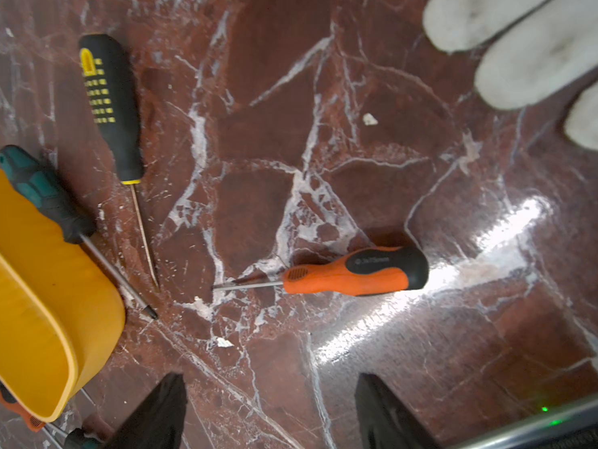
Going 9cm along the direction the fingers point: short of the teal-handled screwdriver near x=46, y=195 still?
Yes.
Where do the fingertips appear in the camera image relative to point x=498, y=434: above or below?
Above.
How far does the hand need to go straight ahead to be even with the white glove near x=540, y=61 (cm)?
7.1cm.
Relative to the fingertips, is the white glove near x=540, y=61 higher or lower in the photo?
Higher.
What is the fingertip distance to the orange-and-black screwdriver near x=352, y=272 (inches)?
3.2in.
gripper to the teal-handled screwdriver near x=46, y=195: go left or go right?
Left.
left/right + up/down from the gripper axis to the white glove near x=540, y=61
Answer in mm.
114mm to the right; 95mm up.
